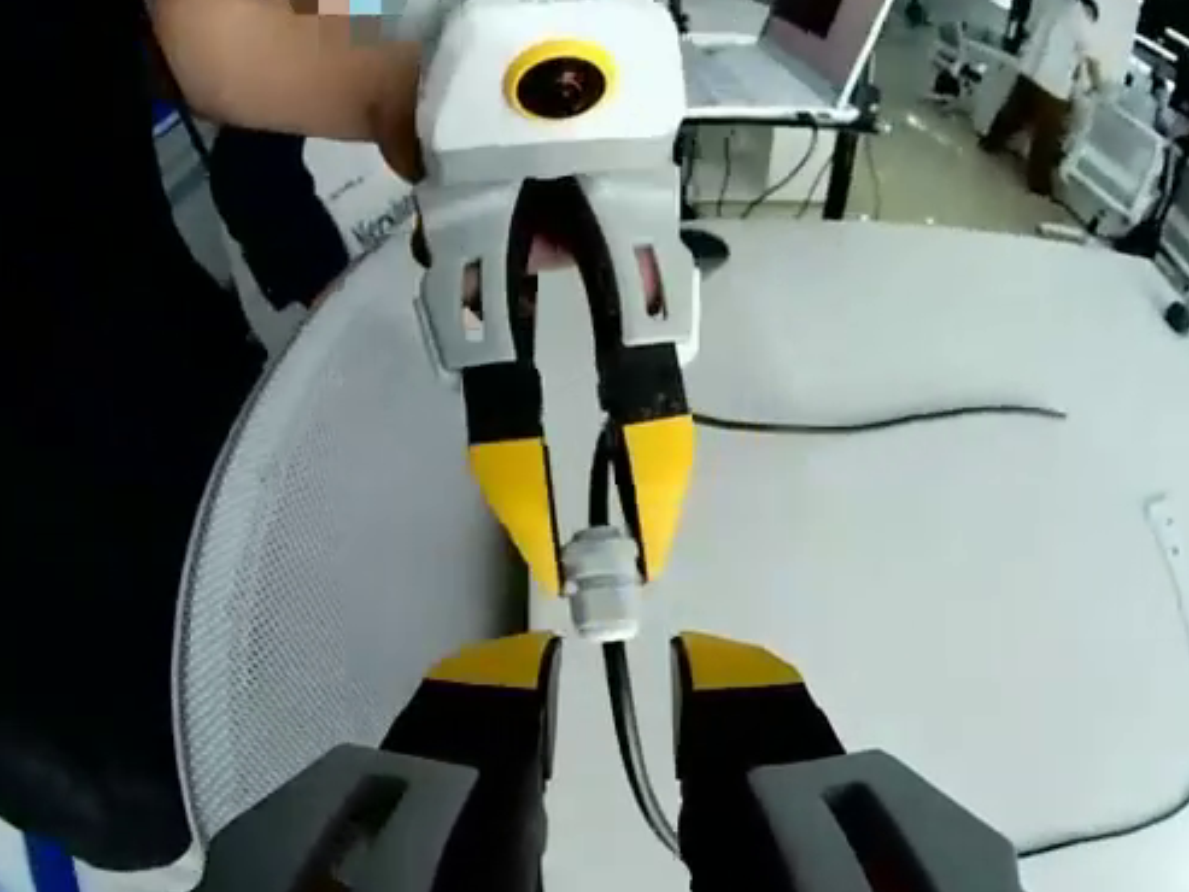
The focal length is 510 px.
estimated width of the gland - 2.1cm
